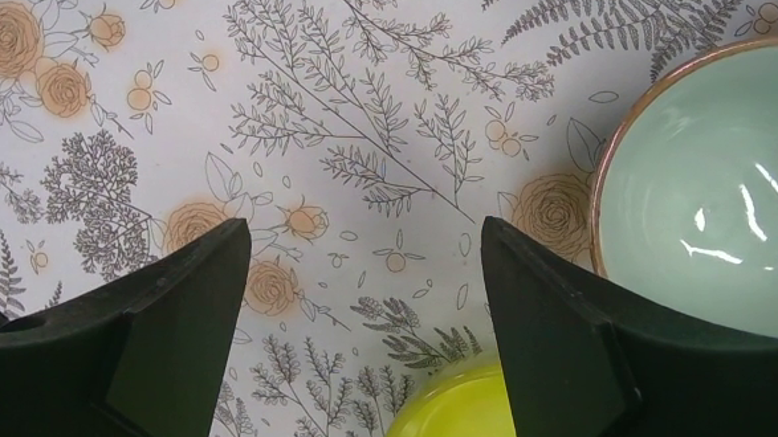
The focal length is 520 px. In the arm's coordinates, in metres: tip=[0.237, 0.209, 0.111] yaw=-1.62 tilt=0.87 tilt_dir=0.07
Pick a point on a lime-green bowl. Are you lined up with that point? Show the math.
Lime-green bowl: pixel (455, 429)
Going straight down, the gripper lands at: (395, 202)
Offset right in the picture ≈ 0.028 m
Offset up in the picture ≈ -0.094 m
Picture right, in the arm's axes = (cos(yaw), sin(yaw)) = (cos(-1.62), sin(-1.62)) = (-0.049, -0.999)
Picture up, in the arm's axes = (-sin(yaw), cos(yaw)) = (0.999, -0.049)
Move = offset right × picture right + offset up × picture up = 0.028 × (-0.049, -0.999) + (-0.094) × (0.999, -0.049) = (-0.095, -0.023) m
New position = tip + move = (0.237, 0.209) + (-0.095, -0.023) = (0.142, 0.186) m
Length of the move = √((-0.095)² + (-0.023)²) = 0.098 m
Lined up (within 0.02 m)? 0.098 ≥ 0.02, so no
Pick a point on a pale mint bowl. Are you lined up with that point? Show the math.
Pale mint bowl: pixel (693, 183)
Going straight down, the gripper lands at: (395, 202)
Offset right in the picture ≈ 0.122 m
Offset up in the picture ≈ 0.010 m
Picture right, in the arm's axes = (cos(yaw), sin(yaw)) = (cos(-1.62), sin(-1.62)) = (-0.049, -0.999)
Picture up, in the arm's axes = (-sin(yaw), cos(yaw)) = (0.999, -0.049)
Move = offset right × picture right + offset up × picture up = 0.122 × (-0.049, -0.999) + 0.010 × (0.999, -0.049) = (0.004, -0.122) m
New position = tip + move = (0.237, 0.209) + (0.004, -0.122) = (0.241, 0.087) m
Length of the move = √(0.004² + (-0.122)²) = 0.122 m
Lined up (within 0.02 m)? 0.122 ≥ 0.02, so no
